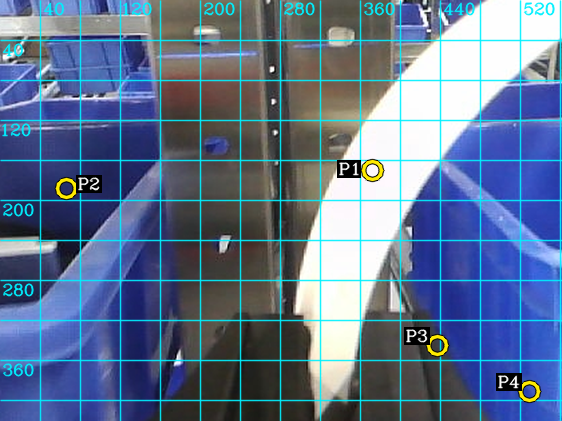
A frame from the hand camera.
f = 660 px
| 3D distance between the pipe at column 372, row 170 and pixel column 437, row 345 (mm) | 30 |
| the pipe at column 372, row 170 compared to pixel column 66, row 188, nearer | pipe at column 372, row 170 |
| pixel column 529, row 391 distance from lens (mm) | 329 |
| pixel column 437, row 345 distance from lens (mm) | 102 |
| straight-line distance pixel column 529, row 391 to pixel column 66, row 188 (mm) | 554 |
